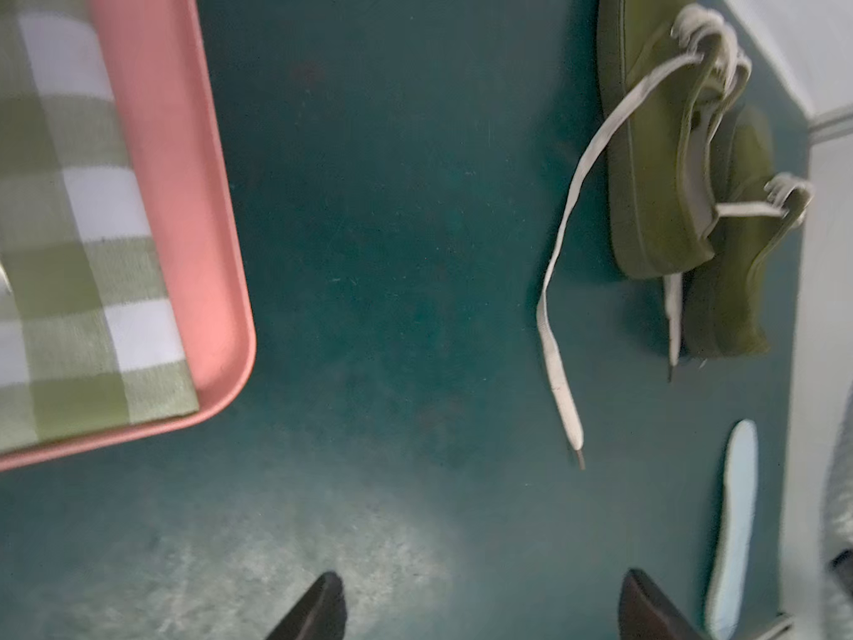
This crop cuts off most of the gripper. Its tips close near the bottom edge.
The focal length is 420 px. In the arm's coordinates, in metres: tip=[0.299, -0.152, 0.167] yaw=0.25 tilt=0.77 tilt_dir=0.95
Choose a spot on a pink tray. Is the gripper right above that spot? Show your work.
Pink tray: pixel (148, 32)
Where the gripper would land: (304, 467)
Offset right in the image ≈ -0.063 m
Offset up in the image ≈ 0.180 m
Image right, in the arm's axes = (cos(yaw), sin(yaw)) = (cos(0.25), sin(0.25)) = (0.969, 0.247)
Image up, in the arm's axes = (-sin(yaw), cos(yaw)) = (-0.247, 0.969)
Move = offset right × image right + offset up × image up = -0.063 × (0.969, 0.247) + 0.180 × (-0.247, 0.969) = (-0.106, 0.159) m
New position = tip + move = (0.299, -0.152) + (-0.106, 0.159) = (0.193, 0.007) m
Distance to move = √((-0.106)² + 0.159²) = 0.191 m
Lined up (within 0.02 m)? 0.191 ≥ 0.02, so no
